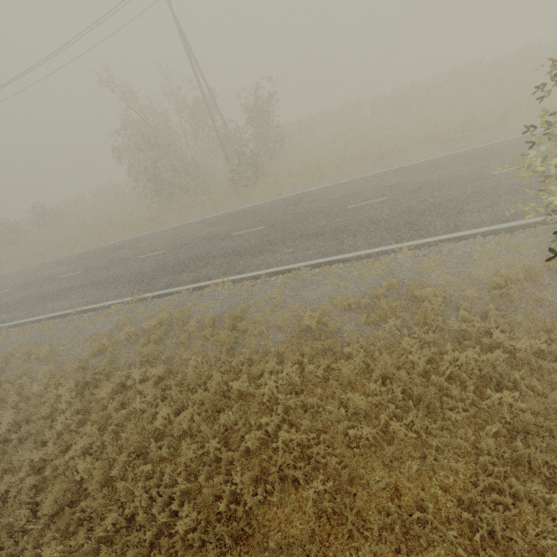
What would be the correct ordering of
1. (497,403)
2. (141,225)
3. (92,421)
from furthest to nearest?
(141,225), (92,421), (497,403)

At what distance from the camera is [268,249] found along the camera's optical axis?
1225cm

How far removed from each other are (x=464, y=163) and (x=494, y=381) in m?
11.4

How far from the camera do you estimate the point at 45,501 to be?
667cm

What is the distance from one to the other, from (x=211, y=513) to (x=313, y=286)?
6618 millimetres

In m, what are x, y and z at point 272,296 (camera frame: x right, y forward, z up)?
(-0.20, 10.03, -0.64)

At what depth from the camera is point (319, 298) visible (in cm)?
923

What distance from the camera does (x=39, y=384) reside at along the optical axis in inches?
379

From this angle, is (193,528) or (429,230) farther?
(429,230)

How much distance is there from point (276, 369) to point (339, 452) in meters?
2.49

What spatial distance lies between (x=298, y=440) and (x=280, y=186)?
52.6ft

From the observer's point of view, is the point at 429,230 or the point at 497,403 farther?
the point at 429,230

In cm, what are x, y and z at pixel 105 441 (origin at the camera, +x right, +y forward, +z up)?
(-461, 743, -435)

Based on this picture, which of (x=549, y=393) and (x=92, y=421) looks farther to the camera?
(x=92, y=421)

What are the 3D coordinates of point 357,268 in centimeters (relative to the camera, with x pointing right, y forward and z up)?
(278, 984, 35)

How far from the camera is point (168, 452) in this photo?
669 cm

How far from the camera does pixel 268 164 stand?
77.2 feet

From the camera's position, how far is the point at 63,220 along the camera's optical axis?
30.6 m

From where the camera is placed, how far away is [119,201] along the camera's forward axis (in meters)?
28.3

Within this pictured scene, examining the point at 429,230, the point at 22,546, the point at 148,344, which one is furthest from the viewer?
the point at 429,230

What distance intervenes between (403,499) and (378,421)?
135cm

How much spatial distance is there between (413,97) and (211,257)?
915 inches

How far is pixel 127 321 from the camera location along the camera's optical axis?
454 inches
